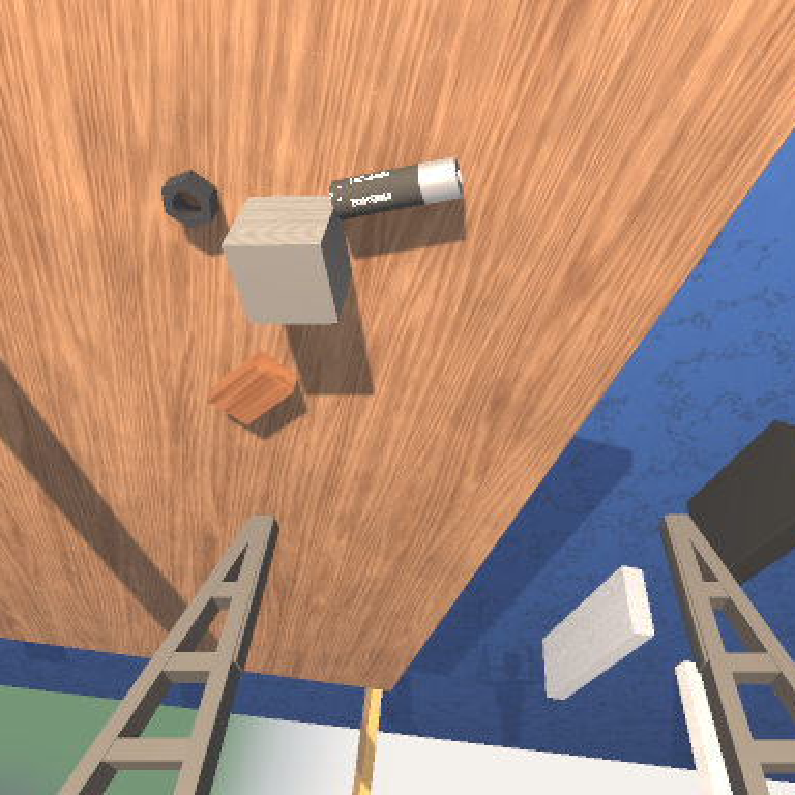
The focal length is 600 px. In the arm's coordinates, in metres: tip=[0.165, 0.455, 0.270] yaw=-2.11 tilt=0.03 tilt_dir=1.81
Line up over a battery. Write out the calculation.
Battery: pixel (396, 189)
Where the gripper would land: (478, 97)
Offset right in the image ≈ -0.043 m
Offset up in the image ≈ -0.040 m
Image right, in the arm's axes = (cos(yaw), sin(yaw)) = (cos(-2.11), sin(-2.11)) = (-0.513, -0.858)
Image up, in the arm's axes = (-sin(yaw), cos(yaw)) = (0.858, -0.513)
Move = offset right × image right + offset up × image up = -0.043 × (-0.513, -0.858) + (-0.040) × (0.858, -0.513) = (-0.012, 0.057) m
Goal = tip + move = (0.165, 0.455) + (-0.012, 0.057) = (0.153, 0.512) m
Distance to move = √((-0.012)² + 0.057²) = 0.058 m
Lined up to begin with (within 0.02 m)? 0.058 ≥ 0.02, so no
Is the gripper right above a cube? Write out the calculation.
Cube: pixel (288, 259)
Where the gripper would land: (478, 97)
Offset right in the image ≈ -0.098 m
Offset up in the image ≈ -0.062 m
Image right, in the arm's axes = (cos(yaw), sin(yaw)) = (cos(-2.11), sin(-2.11)) = (-0.513, -0.858)
Image up, in the arm's axes = (-sin(yaw), cos(yaw)) = (0.858, -0.513)
Move = offset right × image right + offset up × image up = -0.098 × (-0.513, -0.858) + (-0.062) × (0.858, -0.513) = (-0.003, 0.116) m
Goal = tip + move = (0.165, 0.455) + (-0.003, 0.116) = (0.162, 0.571) m
Distance to move = √((-0.003)² + 0.116²) = 0.116 m
Lined up (within 0.02 m)? 0.116 ≥ 0.02, so no
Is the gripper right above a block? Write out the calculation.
Block: pixel (253, 388)
Where the gripper would land: (478, 97)
Offset right in the image ≈ -0.161 m
Offset up in the image ≈ -0.193 m
Image right, in the arm's axes = (cos(yaw), sin(yaw)) = (cos(-2.11), sin(-2.11)) = (-0.513, -0.858)
Image up, in the arm's axes = (-sin(yaw), cos(yaw)) = (0.858, -0.513)
Move = offset right × image right + offset up × image up = -0.161 × (-0.513, -0.858) + (-0.193) × (0.858, -0.513) = (-0.083, 0.237) m
Goal = tip + move = (0.165, 0.455) + (-0.083, 0.237) = (0.082, 0.692) m
Distance to move = √((-0.083)² + 0.237²) = 0.251 m
Lined up (within 0.02 m)? 0.251 ≥ 0.02, so no
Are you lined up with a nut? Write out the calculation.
Nut: pixel (185, 208)
Where the gripper would land: (478, 97)
Offset right in the image ≈ -0.168 m
Offset up in the image ≈ -0.058 m
Image right, in the arm's axes = (cos(yaw), sin(yaw)) = (cos(-2.11), sin(-2.11)) = (-0.513, -0.858)
Image up, in the arm's axes = (-sin(yaw), cos(yaw)) = (0.858, -0.513)
Move = offset right × image right + offset up × image up = -0.168 × (-0.513, -0.858) + (-0.058) × (0.858, -0.513) = (0.036, 0.174) m
Goal = tip + move = (0.165, 0.455) + (0.036, 0.174) = (0.201, 0.629) m
Distance to move = √(0.036² + 0.174²) = 0.178 m
Lined up (within 0.02 m)? 0.178 ≥ 0.02, so no
